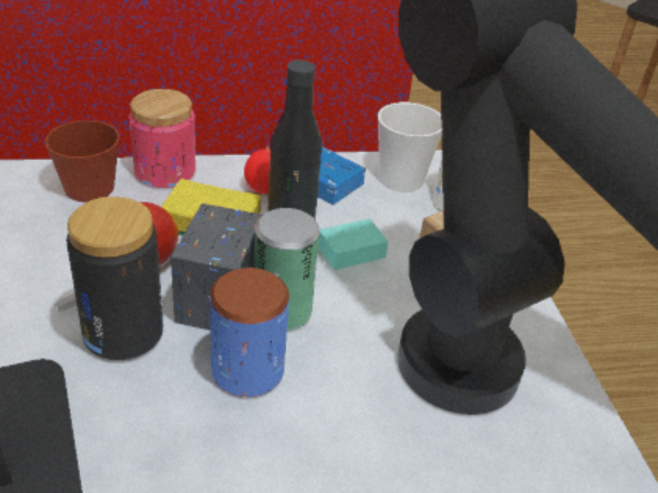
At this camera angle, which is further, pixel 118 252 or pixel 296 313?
pixel 296 313

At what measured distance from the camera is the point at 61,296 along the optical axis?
812mm

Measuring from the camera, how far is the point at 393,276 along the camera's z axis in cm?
88.6

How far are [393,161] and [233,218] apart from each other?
0.285m

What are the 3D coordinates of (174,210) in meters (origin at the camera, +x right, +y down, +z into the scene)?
(-0.189, -0.044, 0.893)

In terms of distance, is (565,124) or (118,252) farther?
(118,252)

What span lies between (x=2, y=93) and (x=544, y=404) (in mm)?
1051

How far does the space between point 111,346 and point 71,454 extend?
0.116 metres

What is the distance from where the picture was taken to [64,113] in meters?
1.332

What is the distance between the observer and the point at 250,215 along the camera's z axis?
799 mm

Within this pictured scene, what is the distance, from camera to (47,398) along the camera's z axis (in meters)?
0.695

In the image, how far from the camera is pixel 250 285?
0.691 metres

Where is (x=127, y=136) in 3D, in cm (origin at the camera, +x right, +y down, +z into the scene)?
(-38.4, -20.9, 138.4)

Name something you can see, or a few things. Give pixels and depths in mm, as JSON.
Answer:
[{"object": "box", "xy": [208, 259], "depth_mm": 738}, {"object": "can", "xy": [289, 257], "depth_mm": 731}, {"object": "jar", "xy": [116, 277], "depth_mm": 674}, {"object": "bottle", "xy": [296, 146], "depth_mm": 817}]

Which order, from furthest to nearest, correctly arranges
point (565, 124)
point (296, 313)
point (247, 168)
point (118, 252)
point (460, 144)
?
point (247, 168) → point (296, 313) → point (118, 252) → point (460, 144) → point (565, 124)

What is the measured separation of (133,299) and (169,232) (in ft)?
0.465

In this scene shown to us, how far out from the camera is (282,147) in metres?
0.822

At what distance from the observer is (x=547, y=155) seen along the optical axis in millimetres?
2388
